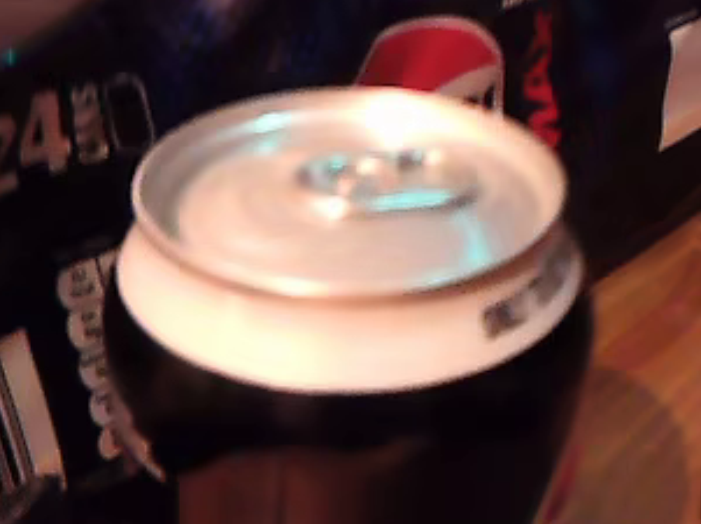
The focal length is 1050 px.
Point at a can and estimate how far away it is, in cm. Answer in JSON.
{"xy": [352, 310], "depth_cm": 11.4}
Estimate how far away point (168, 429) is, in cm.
12.3
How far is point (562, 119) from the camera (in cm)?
27.3
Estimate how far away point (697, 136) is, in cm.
32.9
